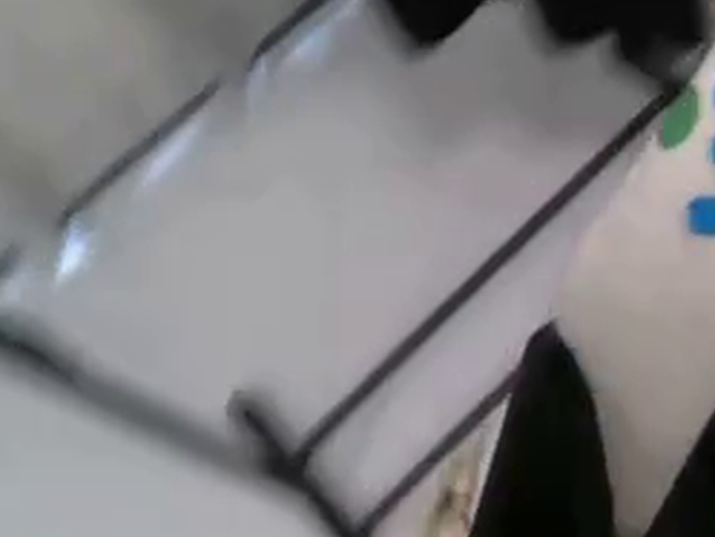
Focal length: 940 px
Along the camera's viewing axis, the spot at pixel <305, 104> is 1.5 meters out.
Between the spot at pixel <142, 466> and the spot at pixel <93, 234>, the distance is 0.4 meters.
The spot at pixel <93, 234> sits 1.6 meters from the camera.
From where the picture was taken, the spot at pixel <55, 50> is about 1.5 meters away.
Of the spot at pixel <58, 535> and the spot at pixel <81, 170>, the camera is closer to the spot at pixel <58, 535>.
